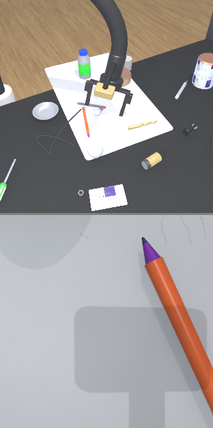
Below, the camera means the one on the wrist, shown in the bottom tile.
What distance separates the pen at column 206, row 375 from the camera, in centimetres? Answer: 14.8 cm.
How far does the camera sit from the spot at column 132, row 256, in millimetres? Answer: 152 mm.
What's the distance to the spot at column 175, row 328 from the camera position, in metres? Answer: 0.149 m.
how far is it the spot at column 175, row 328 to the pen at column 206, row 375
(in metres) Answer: 0.023 m.
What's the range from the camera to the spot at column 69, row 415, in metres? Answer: 0.147 m.
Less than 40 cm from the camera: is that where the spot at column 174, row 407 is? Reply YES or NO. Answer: YES.
